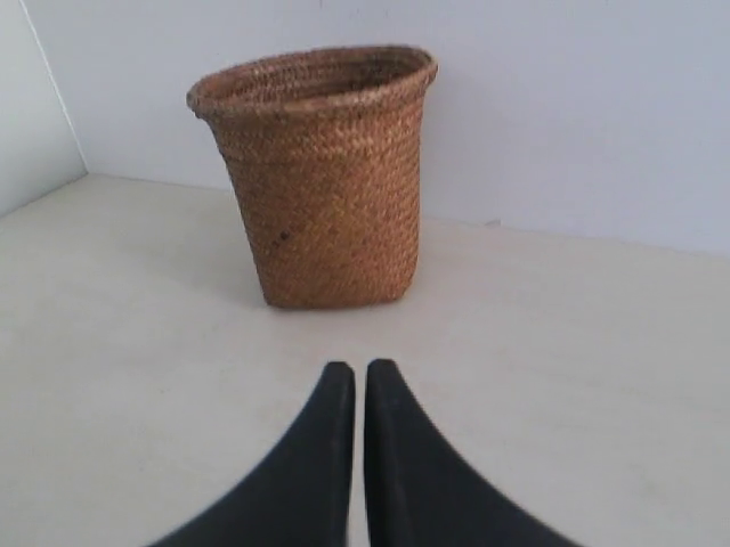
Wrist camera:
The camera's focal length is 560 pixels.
Is pixel (681, 388) farther from the camera than pixel (363, 264)?
Options: Yes | No
No
Quick one: depth of pixel (50, 388)?
Options: 32 cm | 18 cm | 104 cm | 58 cm
58 cm
Pixel (262, 294) — depth?
Options: 48 cm | 68 cm
68 cm
